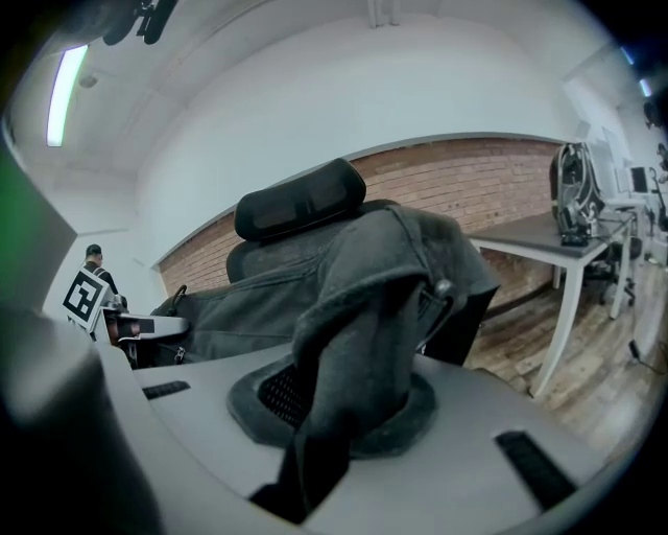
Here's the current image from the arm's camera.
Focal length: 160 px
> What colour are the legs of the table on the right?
White
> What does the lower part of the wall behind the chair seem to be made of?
It seems to be made of brick.
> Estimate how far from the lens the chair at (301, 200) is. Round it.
about 39 centimetres
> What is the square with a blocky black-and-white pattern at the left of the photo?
It is a printed visual marker, like those used for camera tracking.
